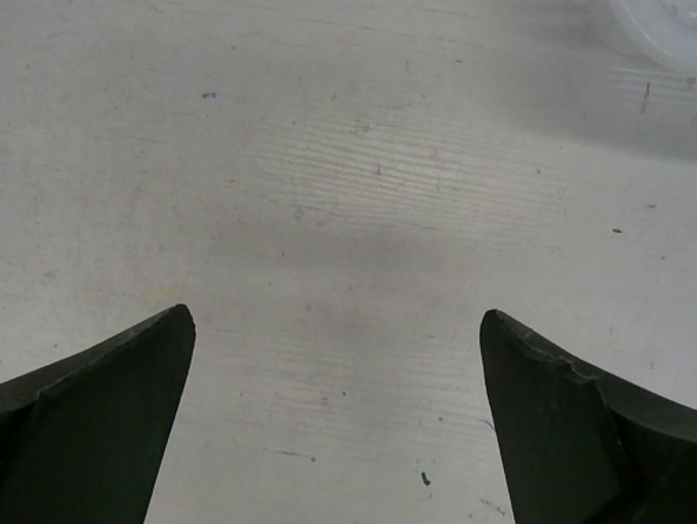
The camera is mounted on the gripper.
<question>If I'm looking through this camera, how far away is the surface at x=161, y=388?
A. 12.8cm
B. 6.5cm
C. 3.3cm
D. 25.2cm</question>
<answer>A.</answer>
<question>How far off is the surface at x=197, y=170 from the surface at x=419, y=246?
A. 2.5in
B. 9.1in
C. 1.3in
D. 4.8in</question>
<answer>D.</answer>
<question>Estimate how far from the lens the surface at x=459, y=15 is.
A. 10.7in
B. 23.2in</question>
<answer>A.</answer>
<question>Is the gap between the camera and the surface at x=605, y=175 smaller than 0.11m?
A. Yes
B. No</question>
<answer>B.</answer>
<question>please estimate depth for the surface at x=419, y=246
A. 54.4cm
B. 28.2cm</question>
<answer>B.</answer>
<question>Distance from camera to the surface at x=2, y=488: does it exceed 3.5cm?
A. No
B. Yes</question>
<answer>B.</answer>
